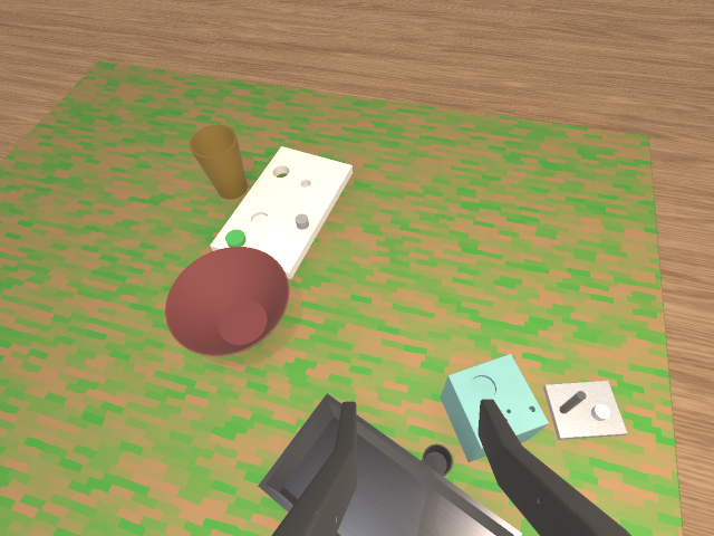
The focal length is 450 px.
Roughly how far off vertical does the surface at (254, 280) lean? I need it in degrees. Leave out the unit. 32
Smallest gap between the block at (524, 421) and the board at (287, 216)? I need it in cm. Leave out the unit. 25
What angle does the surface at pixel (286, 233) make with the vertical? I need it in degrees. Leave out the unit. 90
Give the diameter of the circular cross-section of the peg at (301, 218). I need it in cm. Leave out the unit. 2
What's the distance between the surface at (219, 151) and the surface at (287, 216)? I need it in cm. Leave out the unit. 15
